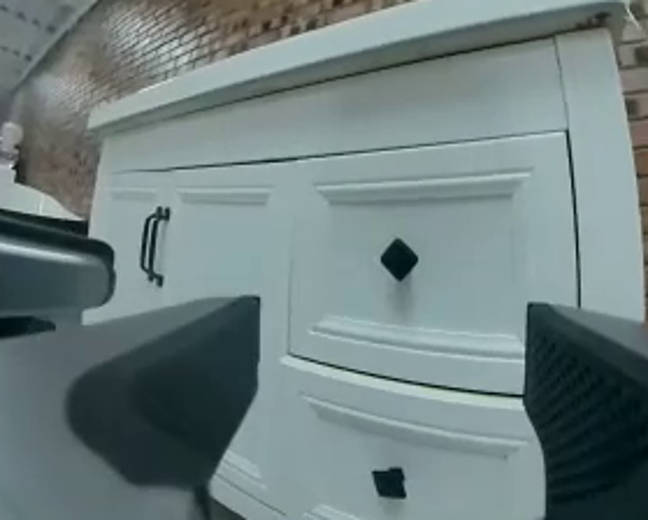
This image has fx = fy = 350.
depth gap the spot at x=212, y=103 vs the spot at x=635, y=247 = 285 millimetres
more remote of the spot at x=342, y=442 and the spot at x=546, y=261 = The spot at x=342, y=442
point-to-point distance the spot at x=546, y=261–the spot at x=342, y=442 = 271 millimetres
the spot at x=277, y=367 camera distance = 428 millimetres
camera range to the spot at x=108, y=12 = 2484 millimetres
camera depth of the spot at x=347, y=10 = 900 millimetres
